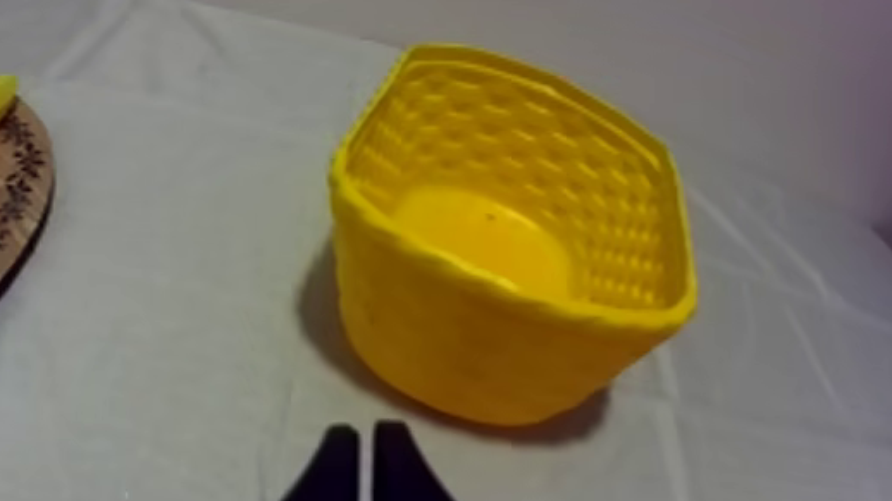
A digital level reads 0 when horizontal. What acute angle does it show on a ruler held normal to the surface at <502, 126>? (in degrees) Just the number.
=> 6
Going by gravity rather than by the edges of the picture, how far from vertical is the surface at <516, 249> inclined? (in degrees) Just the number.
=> 88
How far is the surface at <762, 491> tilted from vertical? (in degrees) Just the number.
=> 90
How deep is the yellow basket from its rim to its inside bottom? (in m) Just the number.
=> 0.099
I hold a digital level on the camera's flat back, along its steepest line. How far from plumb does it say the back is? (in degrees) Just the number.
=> 38
